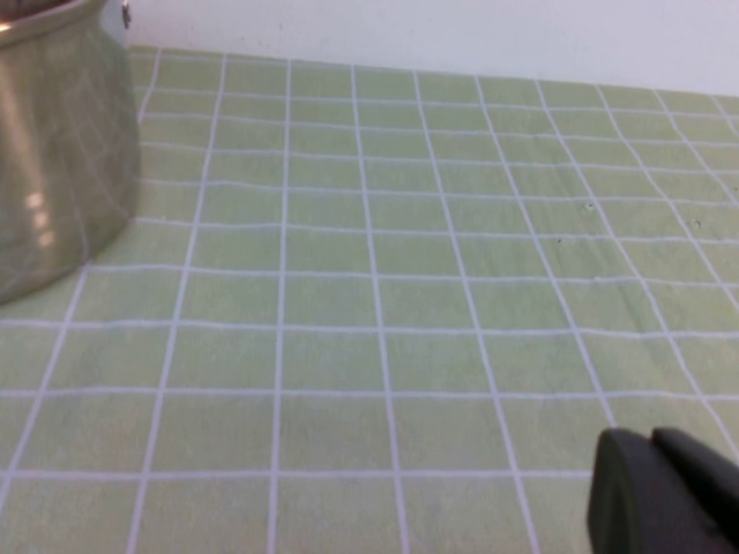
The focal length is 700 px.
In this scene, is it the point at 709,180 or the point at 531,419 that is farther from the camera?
the point at 709,180

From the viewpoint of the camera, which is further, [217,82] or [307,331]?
[217,82]

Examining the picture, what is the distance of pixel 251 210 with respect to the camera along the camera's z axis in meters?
0.404

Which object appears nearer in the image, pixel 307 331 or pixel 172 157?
pixel 307 331

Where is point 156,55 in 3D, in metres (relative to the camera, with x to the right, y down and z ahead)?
(-0.156, -0.175, 0.523)

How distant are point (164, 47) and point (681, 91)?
42.2 centimetres

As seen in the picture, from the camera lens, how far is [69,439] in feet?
0.916

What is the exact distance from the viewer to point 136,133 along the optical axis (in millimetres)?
384

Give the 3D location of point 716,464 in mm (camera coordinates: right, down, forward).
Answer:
(50, 25, 100)

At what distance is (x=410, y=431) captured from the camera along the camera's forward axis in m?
0.302

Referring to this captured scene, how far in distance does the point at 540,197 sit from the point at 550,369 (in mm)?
150

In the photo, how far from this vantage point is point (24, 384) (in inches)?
11.64

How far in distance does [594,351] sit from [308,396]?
0.147 m

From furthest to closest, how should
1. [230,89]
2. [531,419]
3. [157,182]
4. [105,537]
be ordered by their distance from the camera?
1. [230,89]
2. [157,182]
3. [531,419]
4. [105,537]

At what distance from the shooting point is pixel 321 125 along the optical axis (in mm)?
484

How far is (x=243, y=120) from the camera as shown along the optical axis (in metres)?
0.475

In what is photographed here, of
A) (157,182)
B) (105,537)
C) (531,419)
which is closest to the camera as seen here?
(105,537)

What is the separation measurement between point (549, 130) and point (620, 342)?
0.700 feet

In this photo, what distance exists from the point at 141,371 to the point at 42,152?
102mm

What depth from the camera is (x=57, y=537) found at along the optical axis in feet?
0.820

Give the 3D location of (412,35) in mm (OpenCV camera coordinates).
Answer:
(35, -199, 545)

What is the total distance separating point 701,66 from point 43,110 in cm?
51.1

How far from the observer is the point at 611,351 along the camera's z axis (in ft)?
1.162
